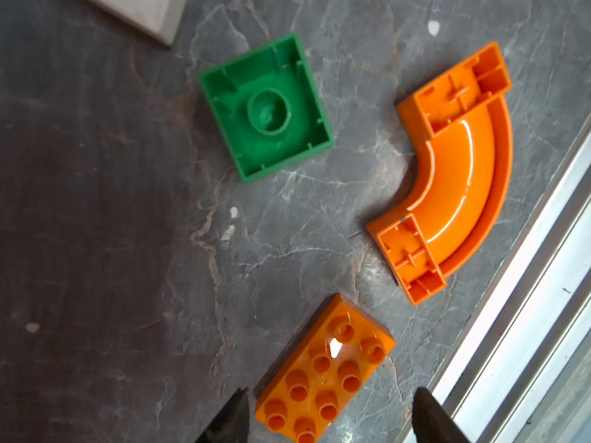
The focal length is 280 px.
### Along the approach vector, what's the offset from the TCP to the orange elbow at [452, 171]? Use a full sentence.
Projected onto the approach axis, the distance from the fingertips to the orange elbow at [452, 171] comes to 0.043 m.

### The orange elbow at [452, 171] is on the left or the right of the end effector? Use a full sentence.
Relative to the gripper, the orange elbow at [452, 171] is on the right.

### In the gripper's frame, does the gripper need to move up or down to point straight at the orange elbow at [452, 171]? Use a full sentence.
To aim directly at the orange elbow at [452, 171], the end effector must shift, in its own frame, up.

